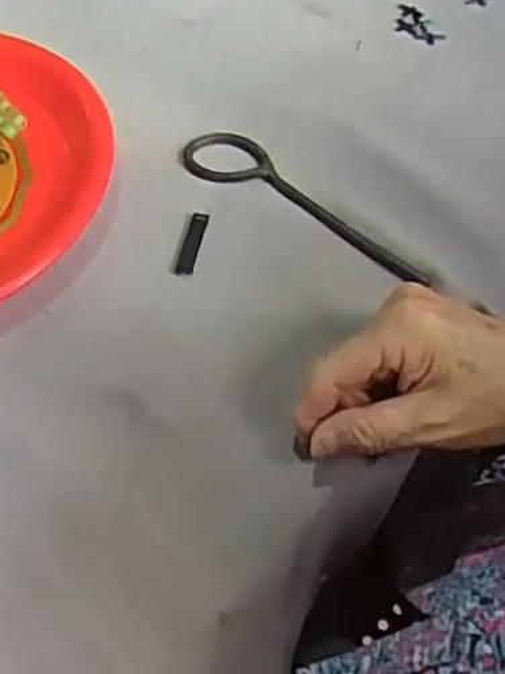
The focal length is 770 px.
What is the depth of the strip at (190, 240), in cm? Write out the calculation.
Opposite edges: (200, 212), (181, 276)
Physical span ≈ 3.9 cm
Span in pixels = √((200 − 181)² + (276 − 212)²) = 67 px
Distance = focal length × physical span / span in pixels = 770 × 3.9 / 67 = 44.8 cm
